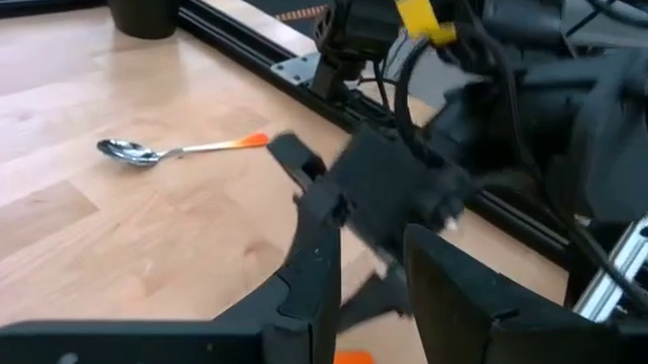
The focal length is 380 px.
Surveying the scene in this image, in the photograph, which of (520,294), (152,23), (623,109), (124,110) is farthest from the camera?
(152,23)

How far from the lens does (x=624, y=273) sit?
0.32 meters

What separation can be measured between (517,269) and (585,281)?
0.07 metres

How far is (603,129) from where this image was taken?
0.16m

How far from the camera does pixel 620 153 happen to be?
163mm

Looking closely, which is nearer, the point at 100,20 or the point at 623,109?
the point at 623,109

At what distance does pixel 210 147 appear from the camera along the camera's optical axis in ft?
1.34

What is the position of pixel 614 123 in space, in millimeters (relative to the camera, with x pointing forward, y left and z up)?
(159, -125, 25)

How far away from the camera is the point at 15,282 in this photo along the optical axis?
266 mm

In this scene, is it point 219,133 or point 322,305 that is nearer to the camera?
point 322,305

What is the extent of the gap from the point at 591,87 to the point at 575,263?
30.1 centimetres

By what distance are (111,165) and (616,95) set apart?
0.38m

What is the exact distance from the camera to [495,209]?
425 millimetres

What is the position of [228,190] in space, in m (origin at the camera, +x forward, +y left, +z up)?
(0.375, 0.093, -0.008)

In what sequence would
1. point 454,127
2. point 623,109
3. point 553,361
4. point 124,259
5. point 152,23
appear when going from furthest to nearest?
point 152,23
point 124,259
point 454,127
point 623,109
point 553,361

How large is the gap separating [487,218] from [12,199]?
45.3 centimetres

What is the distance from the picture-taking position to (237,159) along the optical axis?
1.347 feet

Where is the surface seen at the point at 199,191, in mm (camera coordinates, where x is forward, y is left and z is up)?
(365, 117, -9)

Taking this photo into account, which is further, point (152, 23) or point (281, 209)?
point (152, 23)

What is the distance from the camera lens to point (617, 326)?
3.4cm

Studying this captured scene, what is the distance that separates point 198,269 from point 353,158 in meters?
0.18

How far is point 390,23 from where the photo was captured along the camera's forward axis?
1.400 feet

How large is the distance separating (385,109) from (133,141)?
0.30m
